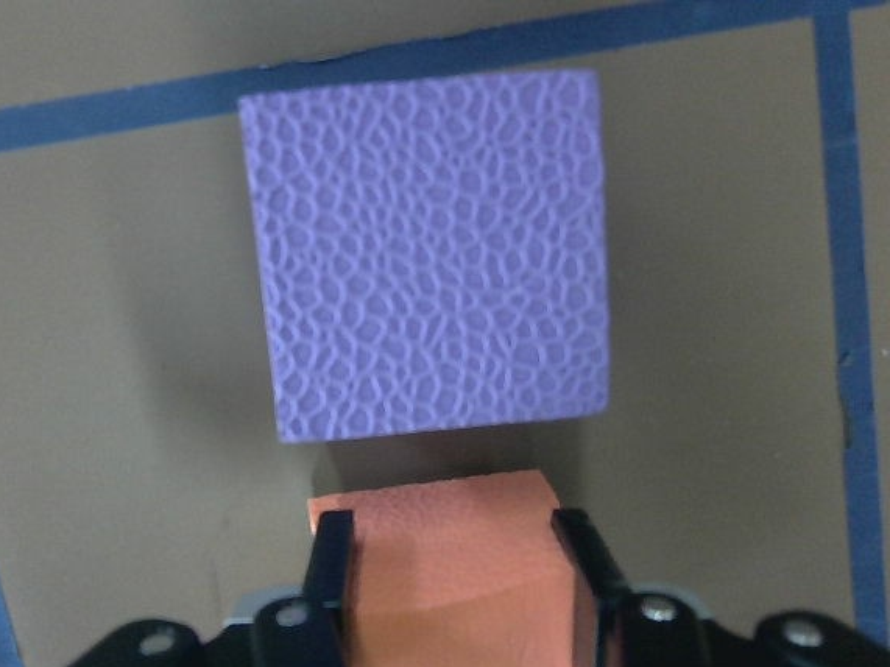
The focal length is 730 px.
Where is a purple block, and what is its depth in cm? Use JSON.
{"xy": [430, 251], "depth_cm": 12.3}
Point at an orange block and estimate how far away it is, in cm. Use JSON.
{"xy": [446, 610], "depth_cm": 13.2}
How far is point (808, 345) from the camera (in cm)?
19.9
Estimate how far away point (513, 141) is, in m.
0.121
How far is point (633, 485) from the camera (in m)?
0.202
